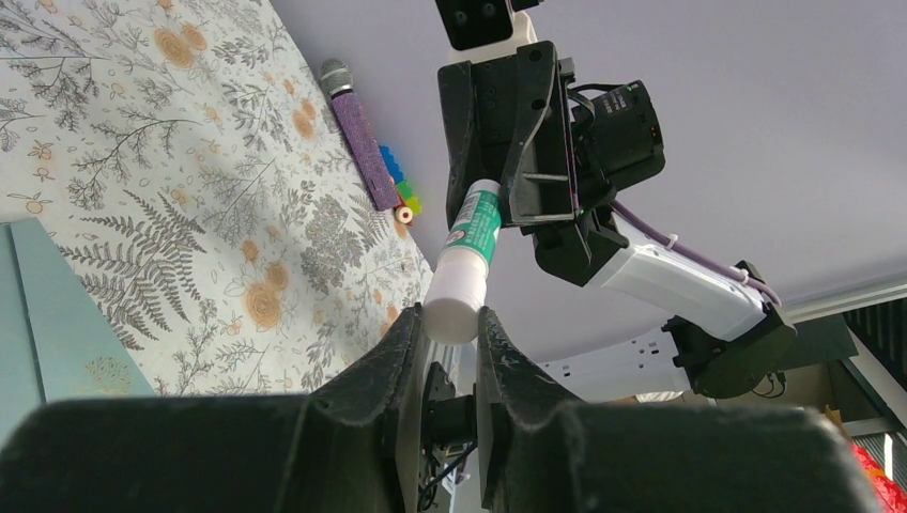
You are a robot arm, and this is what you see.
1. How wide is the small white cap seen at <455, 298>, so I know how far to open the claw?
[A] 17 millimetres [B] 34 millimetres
A
